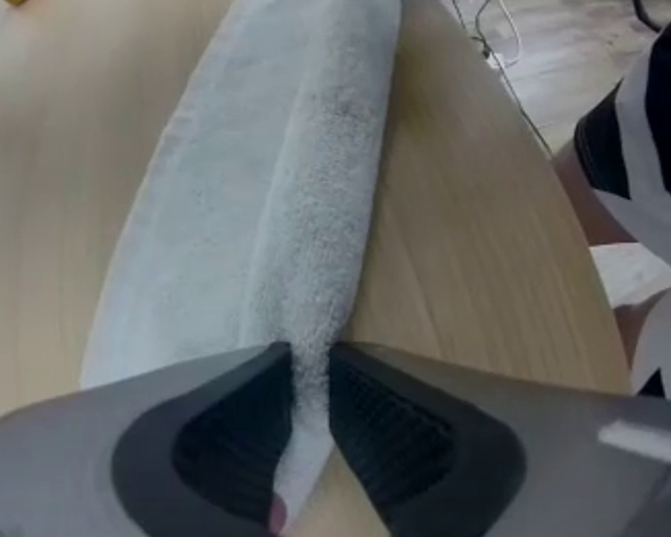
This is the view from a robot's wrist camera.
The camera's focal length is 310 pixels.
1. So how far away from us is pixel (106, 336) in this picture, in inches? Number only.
5.3
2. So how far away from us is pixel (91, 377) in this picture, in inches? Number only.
5.3
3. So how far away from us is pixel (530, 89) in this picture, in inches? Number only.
36.7
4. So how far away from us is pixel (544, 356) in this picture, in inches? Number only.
4.5
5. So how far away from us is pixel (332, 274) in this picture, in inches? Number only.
5.0
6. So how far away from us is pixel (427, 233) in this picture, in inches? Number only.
5.0
